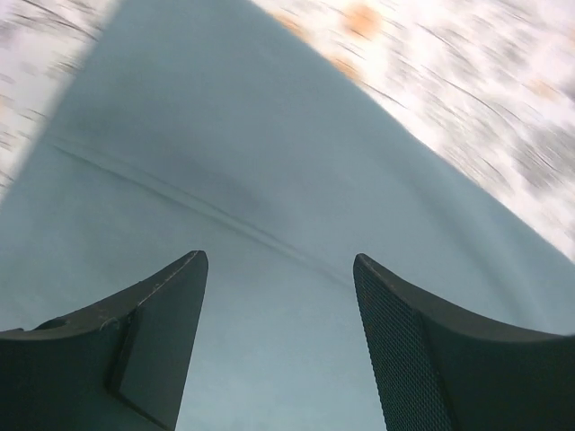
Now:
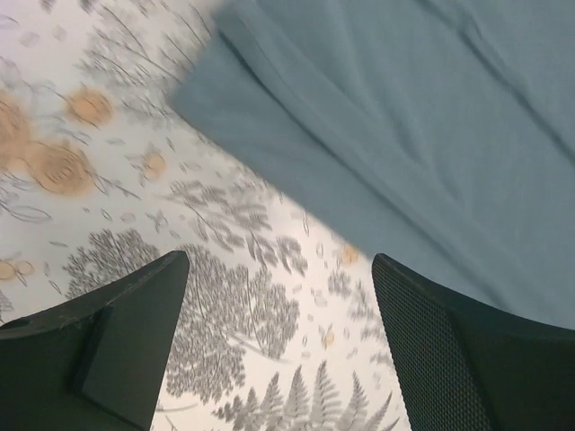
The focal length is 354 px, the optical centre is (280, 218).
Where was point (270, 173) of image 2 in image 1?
hidden
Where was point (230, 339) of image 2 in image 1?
out of view
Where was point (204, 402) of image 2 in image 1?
out of view
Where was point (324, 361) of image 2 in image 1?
out of view
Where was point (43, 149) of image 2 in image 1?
out of view
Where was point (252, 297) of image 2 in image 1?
hidden
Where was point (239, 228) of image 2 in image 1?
hidden
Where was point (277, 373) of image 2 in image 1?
out of view
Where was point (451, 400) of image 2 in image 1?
on the gripper
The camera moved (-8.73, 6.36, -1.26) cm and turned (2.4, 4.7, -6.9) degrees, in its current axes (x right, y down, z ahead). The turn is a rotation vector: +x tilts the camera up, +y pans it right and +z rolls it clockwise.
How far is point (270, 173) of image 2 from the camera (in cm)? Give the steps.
In image 1: hidden, so can't triangulate
Depth ≈ 22.8 cm
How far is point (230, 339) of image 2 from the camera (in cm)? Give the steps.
In image 1: out of view, so can't triangulate
Depth ≈ 24.3 cm
